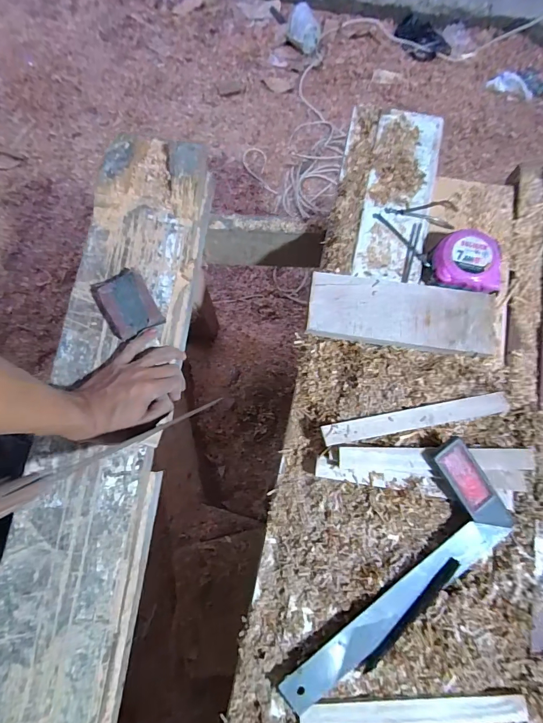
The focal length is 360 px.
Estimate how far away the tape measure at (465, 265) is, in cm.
46.9
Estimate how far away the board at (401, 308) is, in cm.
44.9
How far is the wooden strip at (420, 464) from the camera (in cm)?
41.1
